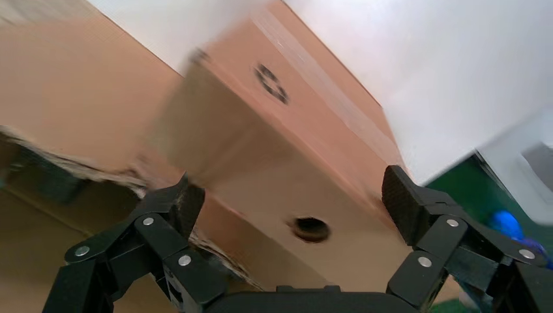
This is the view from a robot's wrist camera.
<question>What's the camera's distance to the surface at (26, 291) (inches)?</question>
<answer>Around 14.3 in</answer>
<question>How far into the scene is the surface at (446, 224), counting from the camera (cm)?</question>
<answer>Around 10.2 cm</answer>
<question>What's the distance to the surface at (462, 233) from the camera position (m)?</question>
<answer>Around 0.098 m</answer>
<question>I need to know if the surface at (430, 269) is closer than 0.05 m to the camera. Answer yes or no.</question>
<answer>No</answer>
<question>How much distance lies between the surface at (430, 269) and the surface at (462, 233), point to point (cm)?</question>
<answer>Around 2.7 cm</answer>
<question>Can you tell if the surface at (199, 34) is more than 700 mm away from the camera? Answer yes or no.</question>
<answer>No</answer>
